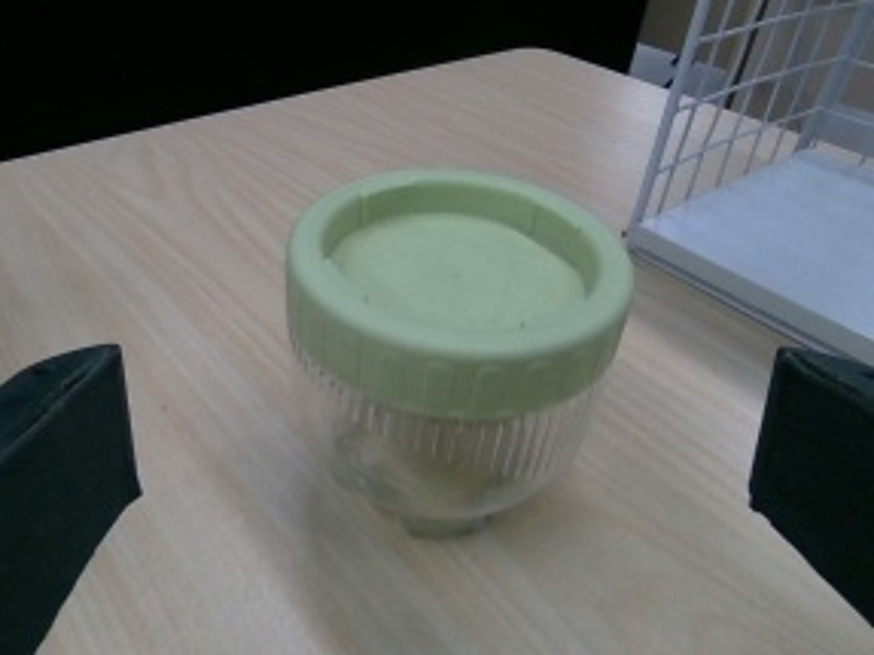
Q: Is the pale green screw lid's width bigger than 0.17 m? Return a boolean.
A: false
